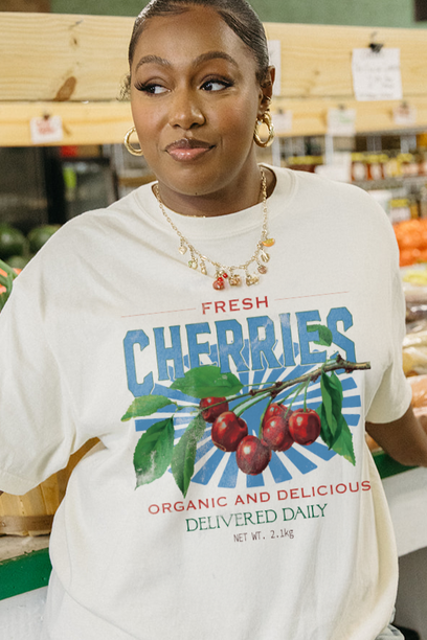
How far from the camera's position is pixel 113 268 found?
1474 mm

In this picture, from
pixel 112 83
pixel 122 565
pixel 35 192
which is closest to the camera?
pixel 122 565

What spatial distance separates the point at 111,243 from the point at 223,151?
21 centimetres

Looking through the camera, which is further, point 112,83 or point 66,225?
point 112,83

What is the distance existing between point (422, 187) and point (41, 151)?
298 cm

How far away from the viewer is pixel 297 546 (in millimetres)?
1402

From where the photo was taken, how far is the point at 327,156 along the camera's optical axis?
771 cm

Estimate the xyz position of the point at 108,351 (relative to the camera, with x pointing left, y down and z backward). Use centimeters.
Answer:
(15, 4, -141)

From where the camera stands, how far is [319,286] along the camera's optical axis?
1482mm

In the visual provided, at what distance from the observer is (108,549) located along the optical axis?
141 cm

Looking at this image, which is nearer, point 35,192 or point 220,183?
point 220,183

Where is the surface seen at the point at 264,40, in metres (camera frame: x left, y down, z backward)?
(-0.08, -0.43, -1.56)

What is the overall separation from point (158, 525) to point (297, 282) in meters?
0.40

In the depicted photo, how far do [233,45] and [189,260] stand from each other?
1.03ft

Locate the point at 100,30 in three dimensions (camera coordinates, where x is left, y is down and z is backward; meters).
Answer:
(0.27, -0.68, -2.40)

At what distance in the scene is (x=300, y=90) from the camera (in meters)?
2.75

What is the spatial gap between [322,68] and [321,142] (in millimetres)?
5448

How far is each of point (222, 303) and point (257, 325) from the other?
0.20 ft

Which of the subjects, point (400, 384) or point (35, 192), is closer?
point (400, 384)

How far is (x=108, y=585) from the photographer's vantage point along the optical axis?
1.41m

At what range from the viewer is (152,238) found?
1509mm

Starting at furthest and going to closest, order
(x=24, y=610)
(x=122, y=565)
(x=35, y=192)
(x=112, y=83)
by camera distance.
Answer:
1. (x=35, y=192)
2. (x=112, y=83)
3. (x=24, y=610)
4. (x=122, y=565)

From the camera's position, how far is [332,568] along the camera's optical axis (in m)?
1.44
